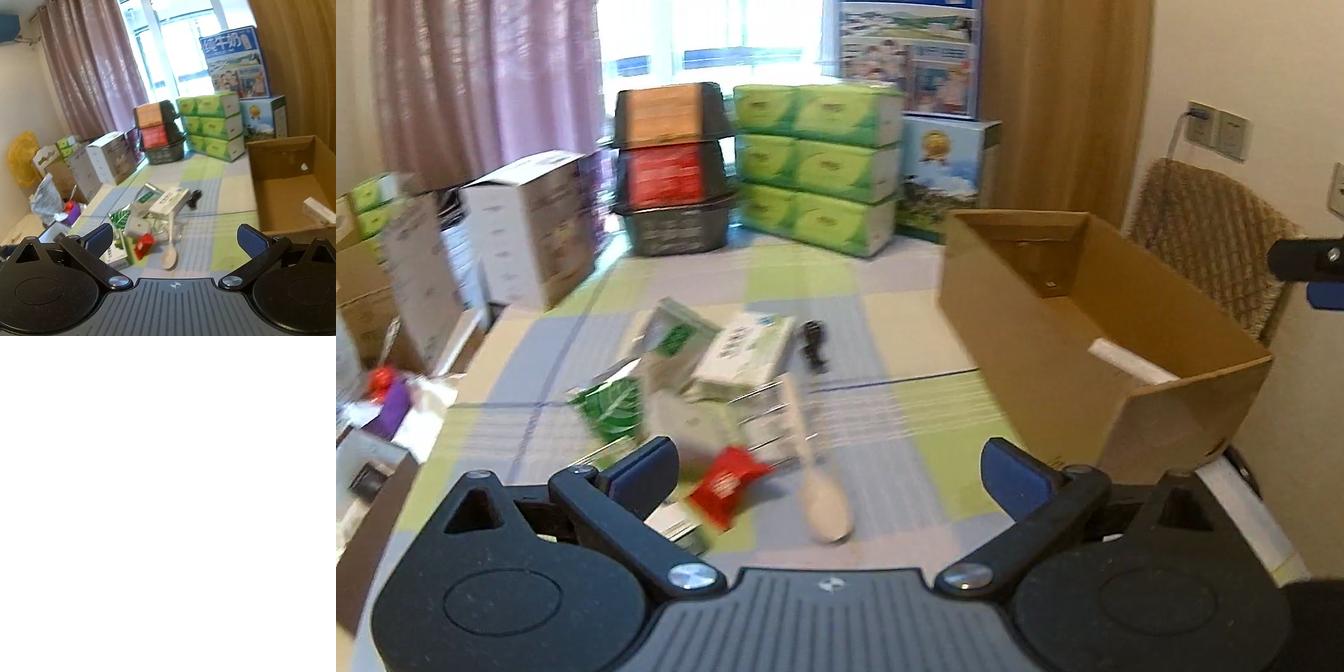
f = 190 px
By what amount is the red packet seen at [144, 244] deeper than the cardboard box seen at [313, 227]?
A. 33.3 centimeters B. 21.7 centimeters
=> B.
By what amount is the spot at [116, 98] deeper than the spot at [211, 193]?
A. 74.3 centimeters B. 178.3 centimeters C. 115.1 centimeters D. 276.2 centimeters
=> C.
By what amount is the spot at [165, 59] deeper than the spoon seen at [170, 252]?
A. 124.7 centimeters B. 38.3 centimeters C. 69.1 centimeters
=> A.
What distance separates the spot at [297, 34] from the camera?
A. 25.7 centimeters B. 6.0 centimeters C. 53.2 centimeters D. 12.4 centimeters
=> C.
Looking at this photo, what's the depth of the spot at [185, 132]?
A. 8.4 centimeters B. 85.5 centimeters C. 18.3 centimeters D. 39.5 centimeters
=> B.
